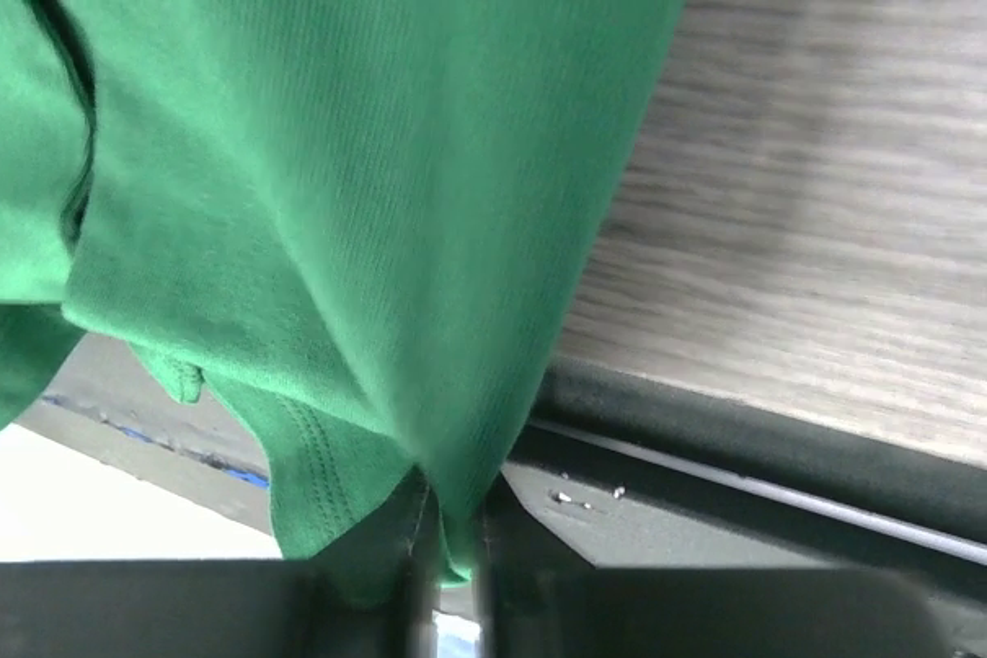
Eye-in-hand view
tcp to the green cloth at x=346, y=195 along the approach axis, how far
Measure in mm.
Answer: 8 mm
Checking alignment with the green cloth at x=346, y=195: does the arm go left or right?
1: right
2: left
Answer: 2: left
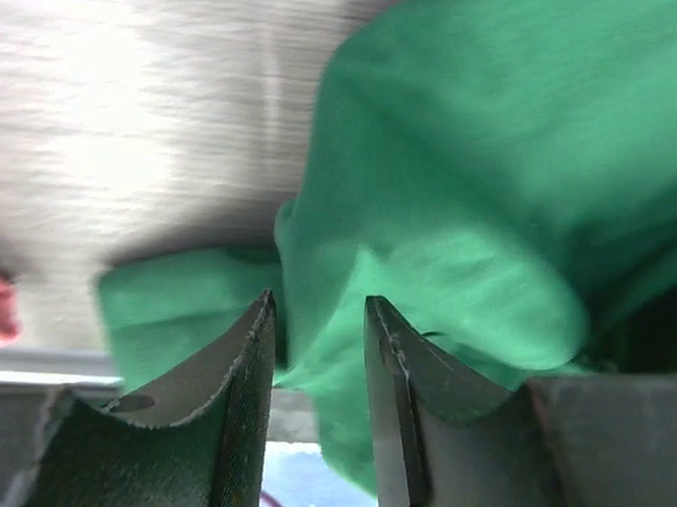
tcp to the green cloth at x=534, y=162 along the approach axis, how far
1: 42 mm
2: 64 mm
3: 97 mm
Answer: 1: 42 mm
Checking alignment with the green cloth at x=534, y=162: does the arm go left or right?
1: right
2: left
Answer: 1: right
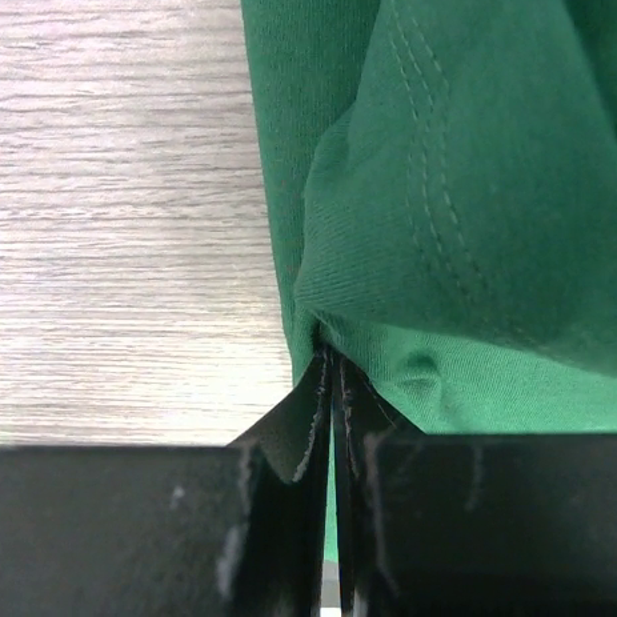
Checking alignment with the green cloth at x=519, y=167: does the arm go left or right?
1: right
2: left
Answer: 1: right
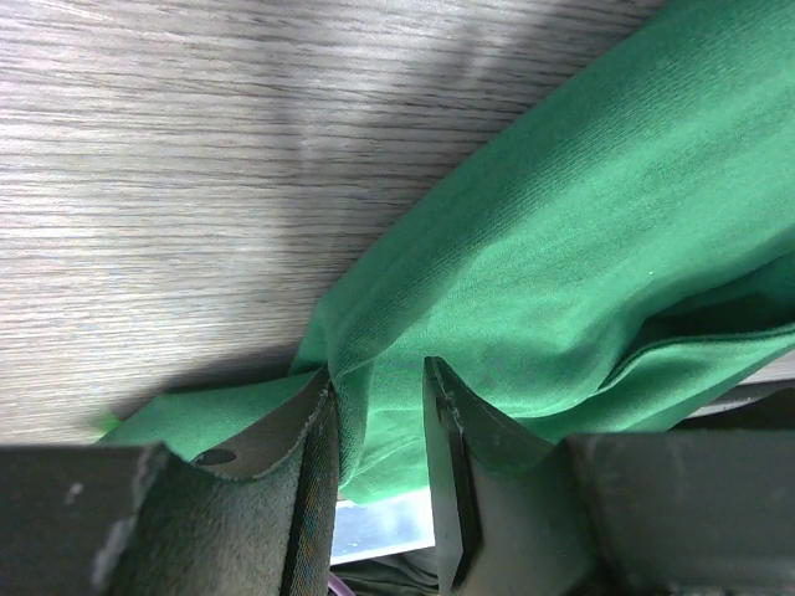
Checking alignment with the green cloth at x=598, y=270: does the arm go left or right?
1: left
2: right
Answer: 2: right
